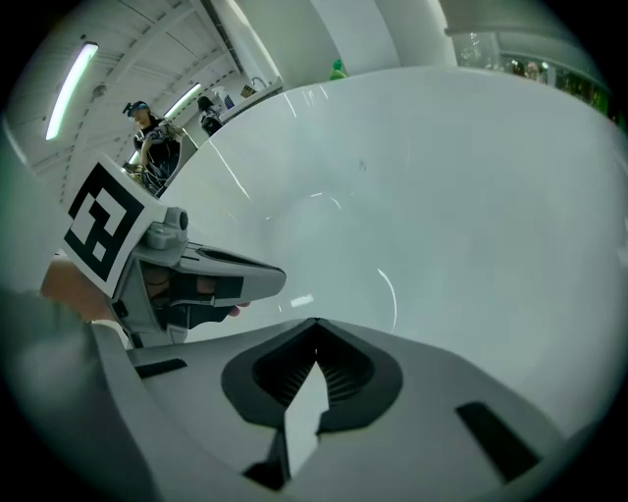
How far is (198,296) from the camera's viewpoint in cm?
9.0

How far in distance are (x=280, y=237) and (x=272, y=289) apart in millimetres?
499

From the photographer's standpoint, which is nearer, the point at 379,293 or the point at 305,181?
the point at 379,293

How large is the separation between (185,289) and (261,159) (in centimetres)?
78.0

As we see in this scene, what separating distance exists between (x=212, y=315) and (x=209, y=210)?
66.2 cm

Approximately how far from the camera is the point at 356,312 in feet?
1.149

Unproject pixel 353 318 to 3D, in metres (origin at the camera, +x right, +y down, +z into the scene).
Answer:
(0.098, 0.173, 0.347)

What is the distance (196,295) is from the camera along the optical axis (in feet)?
0.292

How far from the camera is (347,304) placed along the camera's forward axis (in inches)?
14.67

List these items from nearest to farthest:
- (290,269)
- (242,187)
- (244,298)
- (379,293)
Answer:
(244,298)
(379,293)
(290,269)
(242,187)

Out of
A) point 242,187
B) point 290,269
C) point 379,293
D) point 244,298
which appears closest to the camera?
point 244,298

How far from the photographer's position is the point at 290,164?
0.664 meters

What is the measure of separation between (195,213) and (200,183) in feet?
0.468

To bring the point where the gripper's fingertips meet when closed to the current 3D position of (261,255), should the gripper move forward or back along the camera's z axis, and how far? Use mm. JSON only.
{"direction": "forward", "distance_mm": 480}

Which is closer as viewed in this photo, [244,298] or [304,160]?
[244,298]

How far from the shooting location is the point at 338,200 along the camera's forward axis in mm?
553

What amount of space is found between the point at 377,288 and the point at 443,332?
17.4 cm

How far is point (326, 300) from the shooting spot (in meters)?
0.408

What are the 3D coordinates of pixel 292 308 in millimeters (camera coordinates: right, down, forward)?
(-67, 180, 432)

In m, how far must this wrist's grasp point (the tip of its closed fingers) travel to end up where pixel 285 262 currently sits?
0.444

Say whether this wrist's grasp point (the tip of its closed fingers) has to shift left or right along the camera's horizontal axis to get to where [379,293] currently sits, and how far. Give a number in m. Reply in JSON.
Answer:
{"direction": "right", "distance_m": 0.162}

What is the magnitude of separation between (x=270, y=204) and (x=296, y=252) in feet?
1.110

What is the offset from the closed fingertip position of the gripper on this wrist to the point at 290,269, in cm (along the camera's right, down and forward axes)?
(-7.7, 1.6, 40.6)

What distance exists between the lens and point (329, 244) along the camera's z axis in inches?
19.55

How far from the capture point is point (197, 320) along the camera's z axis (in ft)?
0.395

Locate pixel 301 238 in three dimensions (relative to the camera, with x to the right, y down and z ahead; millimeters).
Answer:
(-50, -42, 569)

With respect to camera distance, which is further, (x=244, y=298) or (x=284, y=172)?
(x=284, y=172)
